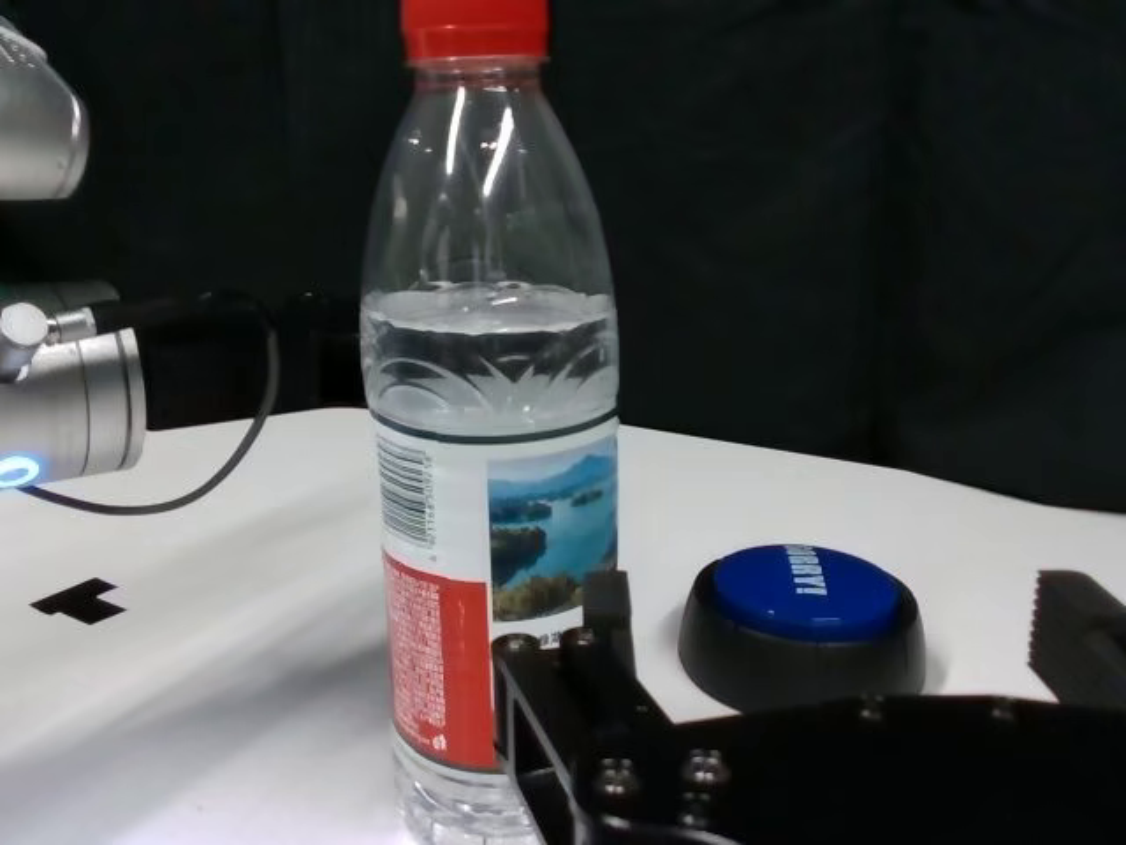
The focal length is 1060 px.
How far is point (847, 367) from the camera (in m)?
0.614
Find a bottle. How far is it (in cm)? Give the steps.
Position in the image: (486, 321)
Endpoints: (375, 421), (616, 421)
Size in the image = 616 − 375 = 241 px
Actual size ≈ 5.8 cm
Distance from the camera = focal length × actual size ÷ size in the image = 1060 × 5.8 ÷ 241 = 25.5 cm
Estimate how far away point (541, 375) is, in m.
0.240
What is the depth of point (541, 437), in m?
0.244
